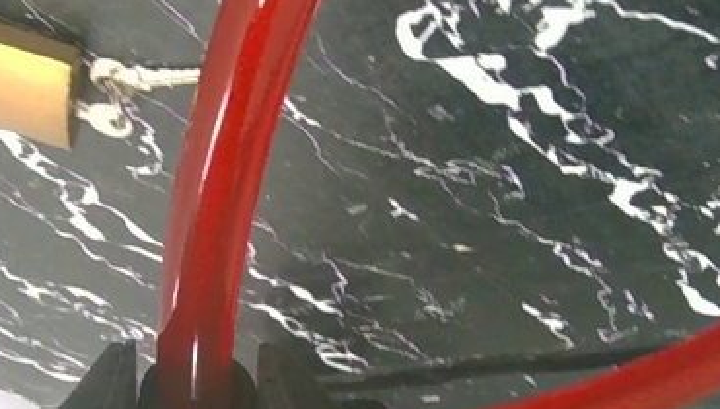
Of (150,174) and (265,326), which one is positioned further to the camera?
(265,326)

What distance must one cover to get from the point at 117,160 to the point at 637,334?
243 millimetres

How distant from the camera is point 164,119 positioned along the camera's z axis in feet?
1.030

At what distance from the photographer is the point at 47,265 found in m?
0.451

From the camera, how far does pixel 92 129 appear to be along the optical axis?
32.6cm

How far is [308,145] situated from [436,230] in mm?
70

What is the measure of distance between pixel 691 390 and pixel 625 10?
104 millimetres

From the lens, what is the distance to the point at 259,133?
0.125 meters

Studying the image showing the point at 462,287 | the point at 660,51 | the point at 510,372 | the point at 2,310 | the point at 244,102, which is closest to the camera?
the point at 244,102

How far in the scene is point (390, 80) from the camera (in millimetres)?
278

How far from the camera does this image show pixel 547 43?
255mm

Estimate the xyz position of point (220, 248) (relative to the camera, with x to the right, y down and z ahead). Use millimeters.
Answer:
(-22, 7, 128)

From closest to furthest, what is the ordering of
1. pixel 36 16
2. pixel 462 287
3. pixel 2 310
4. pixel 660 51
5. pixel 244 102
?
pixel 244 102, pixel 660 51, pixel 36 16, pixel 462 287, pixel 2 310

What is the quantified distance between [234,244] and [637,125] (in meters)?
0.186

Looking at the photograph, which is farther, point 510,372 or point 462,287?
point 510,372

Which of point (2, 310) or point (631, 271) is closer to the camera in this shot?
point (631, 271)

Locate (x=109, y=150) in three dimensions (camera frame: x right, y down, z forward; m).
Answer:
(-0.103, -0.022, 0.338)

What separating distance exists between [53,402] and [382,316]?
0.402 metres

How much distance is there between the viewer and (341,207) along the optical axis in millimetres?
348

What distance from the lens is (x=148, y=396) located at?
0.134 meters

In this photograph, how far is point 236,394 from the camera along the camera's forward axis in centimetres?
13.5

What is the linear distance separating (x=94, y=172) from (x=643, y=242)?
221 millimetres

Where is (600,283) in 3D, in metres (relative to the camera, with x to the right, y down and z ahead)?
(0.096, 0.033, 0.367)
